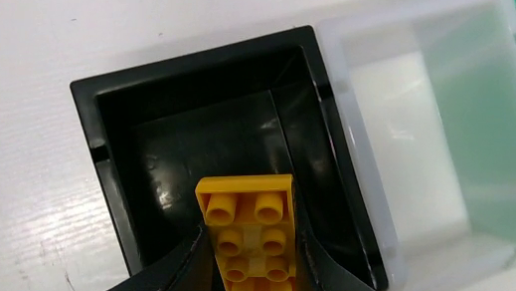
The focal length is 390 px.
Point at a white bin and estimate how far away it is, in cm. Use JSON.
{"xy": [433, 81], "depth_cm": 28.8}
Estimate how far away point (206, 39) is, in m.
0.26
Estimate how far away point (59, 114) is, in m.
0.24
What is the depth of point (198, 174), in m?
0.26
